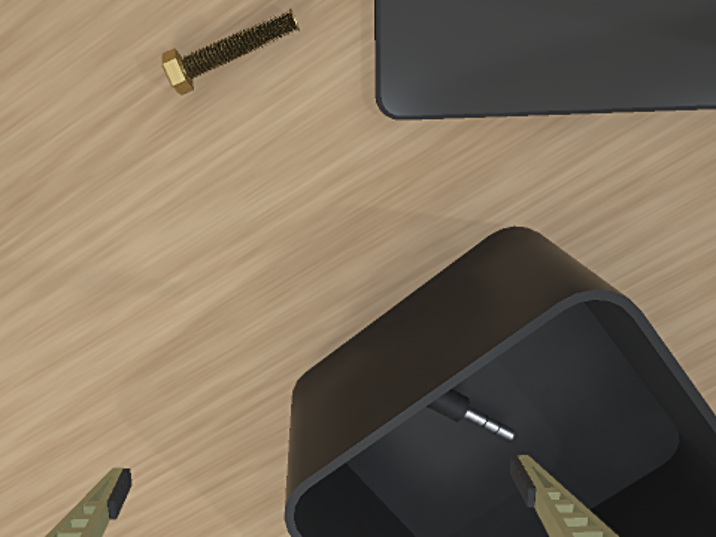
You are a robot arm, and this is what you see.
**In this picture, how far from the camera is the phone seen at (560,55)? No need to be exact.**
26 centimetres

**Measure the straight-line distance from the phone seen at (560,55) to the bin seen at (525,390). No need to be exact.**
16 centimetres

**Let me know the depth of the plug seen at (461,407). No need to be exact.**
30 centimetres

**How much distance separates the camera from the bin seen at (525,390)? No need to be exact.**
31 centimetres

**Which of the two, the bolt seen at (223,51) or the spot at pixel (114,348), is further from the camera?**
the spot at pixel (114,348)

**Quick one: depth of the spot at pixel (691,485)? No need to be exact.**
31 centimetres

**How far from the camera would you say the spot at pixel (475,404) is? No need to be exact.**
32 centimetres

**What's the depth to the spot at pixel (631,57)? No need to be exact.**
26 centimetres

